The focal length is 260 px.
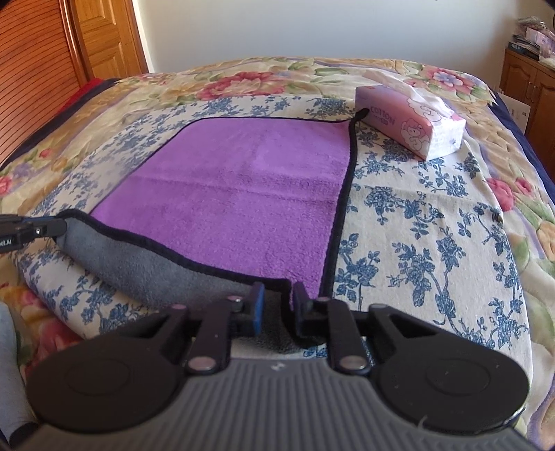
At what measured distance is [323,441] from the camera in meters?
0.033

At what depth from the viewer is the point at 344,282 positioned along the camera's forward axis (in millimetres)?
178

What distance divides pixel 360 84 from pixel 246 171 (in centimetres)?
47.3

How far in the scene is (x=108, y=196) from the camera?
0.276 metres

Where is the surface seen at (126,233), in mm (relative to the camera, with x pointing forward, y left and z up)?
(199, 135, -6)

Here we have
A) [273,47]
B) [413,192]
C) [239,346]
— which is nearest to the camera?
[239,346]

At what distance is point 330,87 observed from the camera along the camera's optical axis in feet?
1.748

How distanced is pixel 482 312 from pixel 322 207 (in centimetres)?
16.5

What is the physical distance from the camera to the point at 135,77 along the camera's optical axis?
0.798 metres

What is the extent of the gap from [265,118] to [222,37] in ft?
4.698

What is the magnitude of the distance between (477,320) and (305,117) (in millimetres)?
364

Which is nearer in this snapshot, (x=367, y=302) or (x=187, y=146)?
(x=367, y=302)

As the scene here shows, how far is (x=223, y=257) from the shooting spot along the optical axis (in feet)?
0.648

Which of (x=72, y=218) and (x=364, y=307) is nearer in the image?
(x=364, y=307)

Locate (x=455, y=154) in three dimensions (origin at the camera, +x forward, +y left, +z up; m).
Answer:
(0.291, -0.252, 0.104)

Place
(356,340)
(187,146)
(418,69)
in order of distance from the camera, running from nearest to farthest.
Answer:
(356,340) < (187,146) < (418,69)

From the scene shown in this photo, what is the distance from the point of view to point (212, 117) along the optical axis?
42.5 centimetres

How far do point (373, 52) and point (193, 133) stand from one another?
4.431 ft

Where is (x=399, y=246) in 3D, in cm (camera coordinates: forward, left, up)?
(19.5, -9.9, -1.6)

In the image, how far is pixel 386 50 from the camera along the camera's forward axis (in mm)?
1119

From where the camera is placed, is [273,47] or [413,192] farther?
[273,47]

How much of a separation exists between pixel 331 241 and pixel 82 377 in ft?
0.603

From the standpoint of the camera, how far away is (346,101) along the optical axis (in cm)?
40.9
